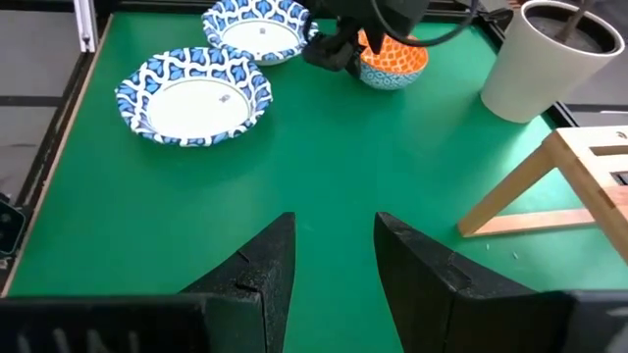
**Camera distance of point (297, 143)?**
About 43.9 cm

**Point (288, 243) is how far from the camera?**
About 8.3 cm

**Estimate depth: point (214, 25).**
About 52.2 cm

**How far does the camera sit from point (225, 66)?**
About 46.9 cm

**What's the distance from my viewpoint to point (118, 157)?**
About 39.1 cm

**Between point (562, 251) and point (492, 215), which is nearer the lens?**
Point (492, 215)

